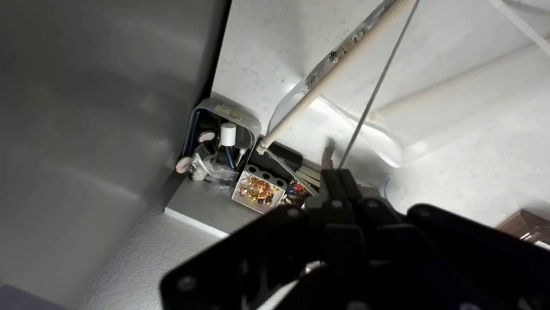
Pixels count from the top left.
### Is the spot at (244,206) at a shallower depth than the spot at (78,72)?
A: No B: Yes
A: No

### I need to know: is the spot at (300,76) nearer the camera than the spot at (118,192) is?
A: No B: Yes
A: No

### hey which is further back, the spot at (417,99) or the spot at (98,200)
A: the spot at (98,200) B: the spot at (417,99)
B: the spot at (417,99)

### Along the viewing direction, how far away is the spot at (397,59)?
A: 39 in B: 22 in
B: 22 in

